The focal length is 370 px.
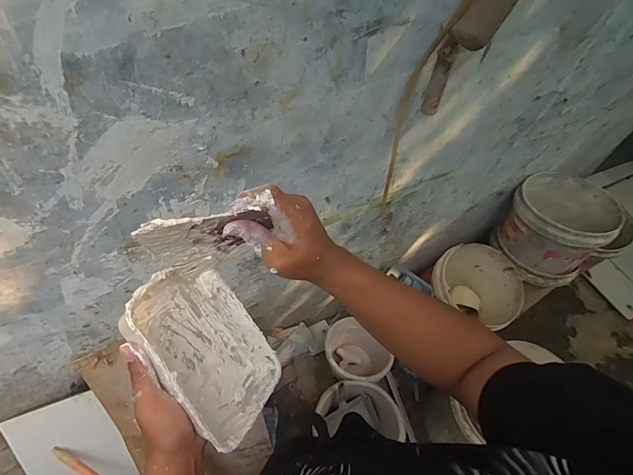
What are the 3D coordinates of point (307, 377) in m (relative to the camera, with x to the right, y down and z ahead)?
(-0.042, 0.582, 1.519)

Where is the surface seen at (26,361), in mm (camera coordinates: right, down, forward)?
(-665, 284, 793)

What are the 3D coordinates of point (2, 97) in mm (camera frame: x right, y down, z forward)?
(-350, -155, 383)

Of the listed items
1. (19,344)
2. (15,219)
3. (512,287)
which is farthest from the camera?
(512,287)

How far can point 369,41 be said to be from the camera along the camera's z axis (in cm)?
57.9

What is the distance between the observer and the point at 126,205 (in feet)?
1.935

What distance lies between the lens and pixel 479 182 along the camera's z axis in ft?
4.247

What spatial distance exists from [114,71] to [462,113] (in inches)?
29.60

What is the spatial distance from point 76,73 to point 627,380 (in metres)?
2.416

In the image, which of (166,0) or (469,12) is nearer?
(166,0)

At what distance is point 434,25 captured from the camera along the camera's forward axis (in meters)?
0.620

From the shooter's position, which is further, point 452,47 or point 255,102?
point 452,47

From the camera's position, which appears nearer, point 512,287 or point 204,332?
point 204,332

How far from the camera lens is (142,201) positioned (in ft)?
1.974

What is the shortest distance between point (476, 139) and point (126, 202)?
2.936 ft

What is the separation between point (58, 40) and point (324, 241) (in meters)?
0.353

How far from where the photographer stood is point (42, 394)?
3.080ft

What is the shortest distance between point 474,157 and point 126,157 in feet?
3.129

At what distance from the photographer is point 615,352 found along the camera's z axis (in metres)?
1.882

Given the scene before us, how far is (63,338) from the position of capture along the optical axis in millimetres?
793

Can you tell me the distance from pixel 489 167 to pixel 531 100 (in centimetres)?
26.5

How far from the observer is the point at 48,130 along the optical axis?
0.435 meters

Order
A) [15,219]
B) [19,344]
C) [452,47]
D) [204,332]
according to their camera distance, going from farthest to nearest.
[19,344], [452,47], [15,219], [204,332]
